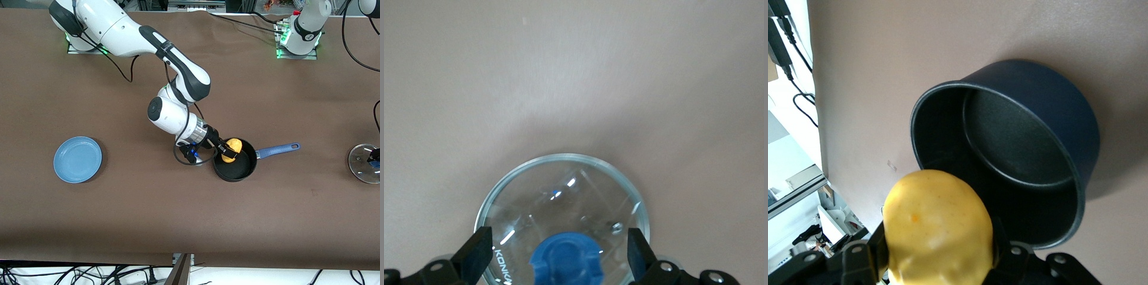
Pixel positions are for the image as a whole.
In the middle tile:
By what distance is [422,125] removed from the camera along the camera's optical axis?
8.18 inches

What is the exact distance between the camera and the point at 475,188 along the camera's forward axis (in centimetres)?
21.6

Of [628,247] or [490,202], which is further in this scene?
[490,202]

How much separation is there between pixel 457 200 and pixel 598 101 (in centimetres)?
16.3

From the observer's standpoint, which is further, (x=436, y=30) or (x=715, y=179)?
(x=715, y=179)

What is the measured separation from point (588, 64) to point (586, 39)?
23mm

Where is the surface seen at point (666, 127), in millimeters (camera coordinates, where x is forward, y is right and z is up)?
(228, 91, 17)

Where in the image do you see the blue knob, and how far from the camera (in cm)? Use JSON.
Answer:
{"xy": [567, 261], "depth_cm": 18.0}

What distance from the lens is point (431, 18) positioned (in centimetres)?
20.1

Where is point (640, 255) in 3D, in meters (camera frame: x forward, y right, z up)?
(0.118, 0.034, -0.057)

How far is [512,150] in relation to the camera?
0.217 m

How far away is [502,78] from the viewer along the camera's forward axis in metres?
0.211

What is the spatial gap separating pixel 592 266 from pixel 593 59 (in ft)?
0.596

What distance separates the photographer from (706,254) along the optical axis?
0.243 metres

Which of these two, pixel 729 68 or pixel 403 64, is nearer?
pixel 403 64

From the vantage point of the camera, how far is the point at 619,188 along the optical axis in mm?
226

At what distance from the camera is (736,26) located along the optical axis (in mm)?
226

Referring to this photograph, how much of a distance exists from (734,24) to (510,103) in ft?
0.763
